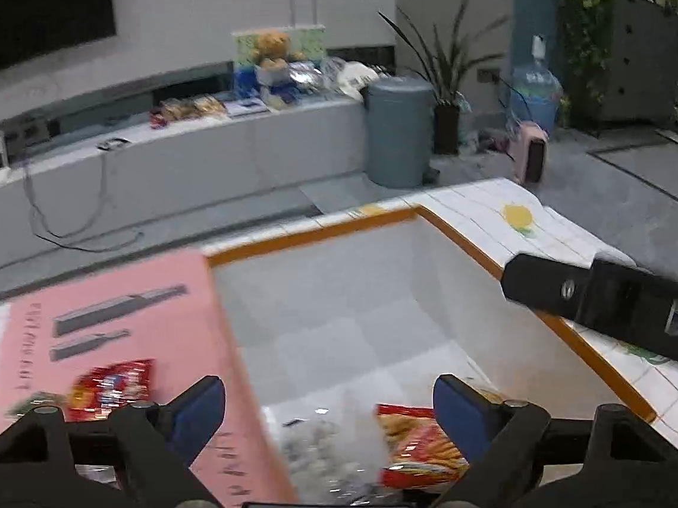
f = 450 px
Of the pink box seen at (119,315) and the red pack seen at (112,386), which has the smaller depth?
The red pack
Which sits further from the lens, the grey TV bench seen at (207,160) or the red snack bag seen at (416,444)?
The grey TV bench
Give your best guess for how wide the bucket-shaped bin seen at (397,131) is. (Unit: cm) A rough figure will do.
25 centimetres
